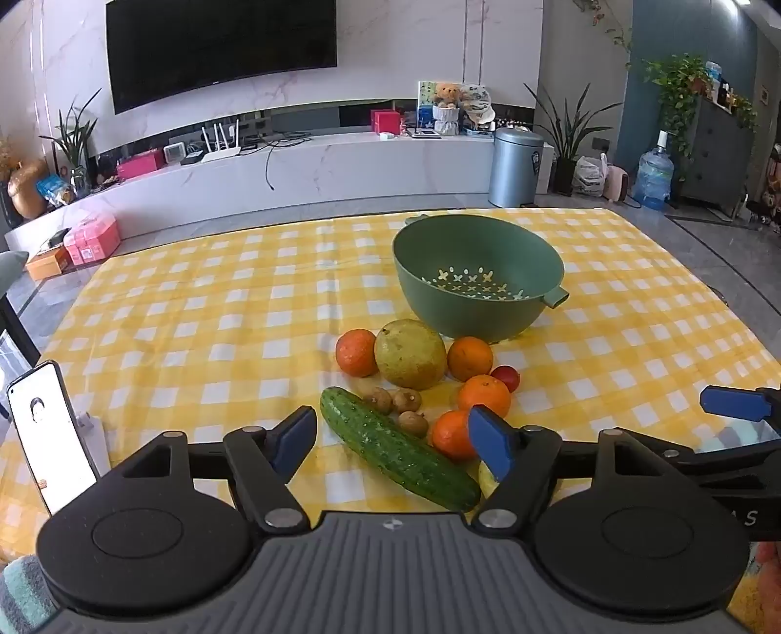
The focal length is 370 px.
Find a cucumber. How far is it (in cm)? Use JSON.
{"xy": [398, 448], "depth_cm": 26.2}
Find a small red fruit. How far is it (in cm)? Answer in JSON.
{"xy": [506, 377], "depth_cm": 33.7}
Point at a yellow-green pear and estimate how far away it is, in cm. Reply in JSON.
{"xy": [410, 353], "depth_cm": 31.4}
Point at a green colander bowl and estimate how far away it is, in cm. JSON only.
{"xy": [479, 278], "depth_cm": 49.8}
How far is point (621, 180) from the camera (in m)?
1.88
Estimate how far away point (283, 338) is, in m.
0.41
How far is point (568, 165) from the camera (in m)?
1.88
